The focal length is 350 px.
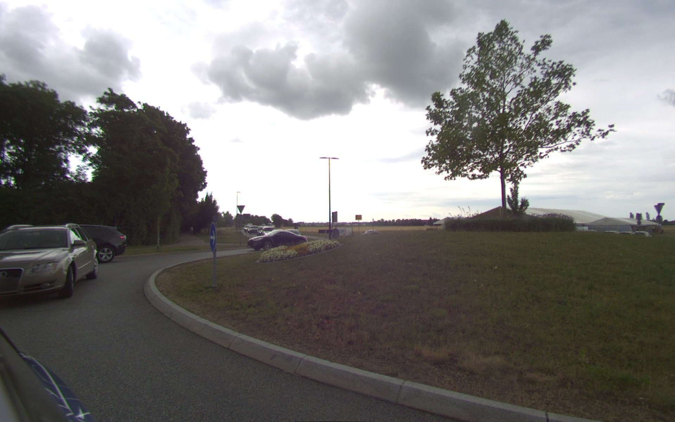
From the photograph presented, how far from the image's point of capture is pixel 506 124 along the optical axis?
12.3 m

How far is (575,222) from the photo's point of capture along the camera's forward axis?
11.7 m

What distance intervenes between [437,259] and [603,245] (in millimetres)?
3897

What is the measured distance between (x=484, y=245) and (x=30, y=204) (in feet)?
91.7

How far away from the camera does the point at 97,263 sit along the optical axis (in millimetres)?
9524

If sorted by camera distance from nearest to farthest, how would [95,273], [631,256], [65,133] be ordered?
[631,256] → [95,273] → [65,133]

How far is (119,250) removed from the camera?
616 inches

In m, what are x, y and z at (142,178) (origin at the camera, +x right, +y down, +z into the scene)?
(-15.50, -2.51, 28.60)

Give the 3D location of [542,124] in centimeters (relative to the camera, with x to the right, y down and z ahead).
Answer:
(661, -261, 1100)

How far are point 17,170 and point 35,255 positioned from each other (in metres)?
32.3

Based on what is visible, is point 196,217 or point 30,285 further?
point 196,217

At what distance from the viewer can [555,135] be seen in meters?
11.1

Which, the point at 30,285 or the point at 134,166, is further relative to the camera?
the point at 134,166

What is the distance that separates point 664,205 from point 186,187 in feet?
147

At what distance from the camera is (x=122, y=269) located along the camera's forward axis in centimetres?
1117

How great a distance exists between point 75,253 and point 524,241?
10.1 m

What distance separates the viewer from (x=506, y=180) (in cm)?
1324

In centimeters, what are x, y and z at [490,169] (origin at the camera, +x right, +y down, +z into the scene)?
(613, -151, 1355)

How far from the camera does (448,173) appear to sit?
14.9 metres

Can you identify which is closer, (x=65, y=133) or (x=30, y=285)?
(x=30, y=285)

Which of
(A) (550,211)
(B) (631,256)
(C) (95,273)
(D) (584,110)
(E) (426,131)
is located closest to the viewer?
(B) (631,256)

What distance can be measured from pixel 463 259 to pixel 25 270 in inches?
315

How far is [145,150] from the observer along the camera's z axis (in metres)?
32.2
